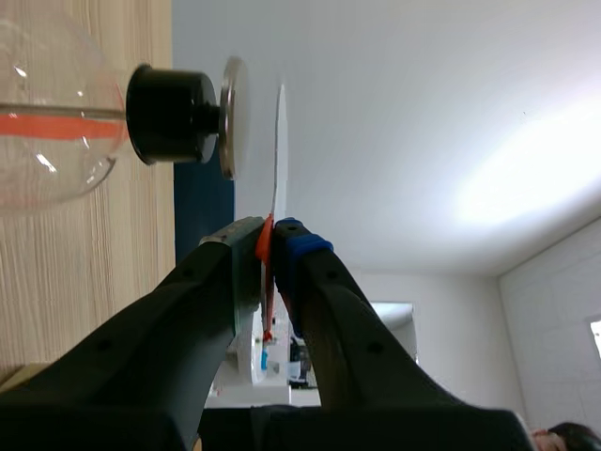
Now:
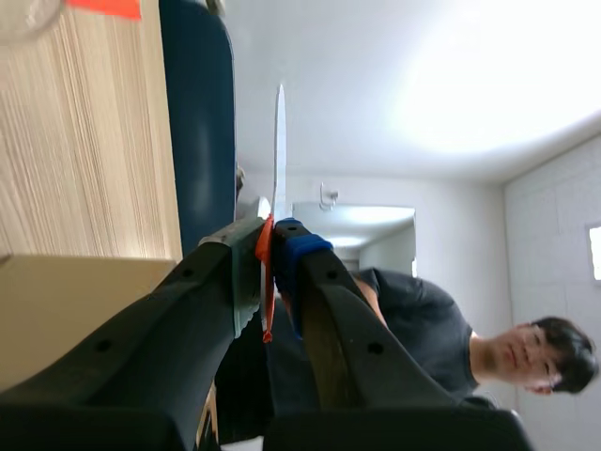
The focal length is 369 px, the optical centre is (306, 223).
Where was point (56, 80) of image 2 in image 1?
[84, 202]
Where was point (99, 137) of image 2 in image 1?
[112, 247]
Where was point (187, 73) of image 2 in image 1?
[193, 186]
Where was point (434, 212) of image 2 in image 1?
[432, 307]
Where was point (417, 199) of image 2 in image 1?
[415, 293]
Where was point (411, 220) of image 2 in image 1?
[410, 316]
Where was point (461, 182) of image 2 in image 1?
[456, 276]
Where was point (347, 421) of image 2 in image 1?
on the gripper
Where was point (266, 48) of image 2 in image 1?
[265, 156]
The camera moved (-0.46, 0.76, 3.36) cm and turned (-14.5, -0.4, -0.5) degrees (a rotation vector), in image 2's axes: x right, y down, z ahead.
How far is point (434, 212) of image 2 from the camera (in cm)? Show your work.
Match in image 1: (432, 307)
Lens distortion: small
With the camera's turn undone = (432, 307) rotated by (14.5, 0.4, 0.5) degrees = (431, 213)
Parallax in x = 431 − 434 = -3 px, too small to triangulate
Estimated depth ≈ 280.3 cm
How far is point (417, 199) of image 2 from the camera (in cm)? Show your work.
Match in image 1: (415, 293)
Lens distortion: small
With the camera's turn undone = (415, 293) rotated by (14.5, 0.4, 0.5) degrees = (416, 200)
Parallax in x = 416 − 417 = -1 px, too small to triangulate
Estimated depth ≈ 282.6 cm
